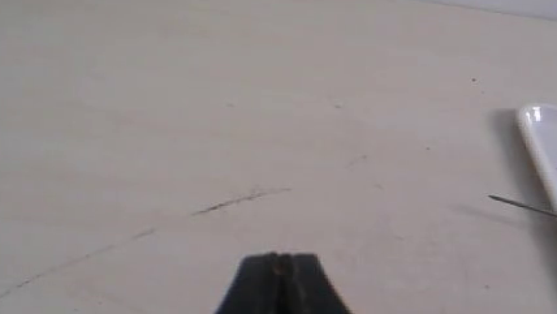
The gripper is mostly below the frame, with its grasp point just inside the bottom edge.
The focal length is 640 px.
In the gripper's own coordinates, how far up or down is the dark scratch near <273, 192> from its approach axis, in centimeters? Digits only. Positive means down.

10

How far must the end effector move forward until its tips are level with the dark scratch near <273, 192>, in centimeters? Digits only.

26

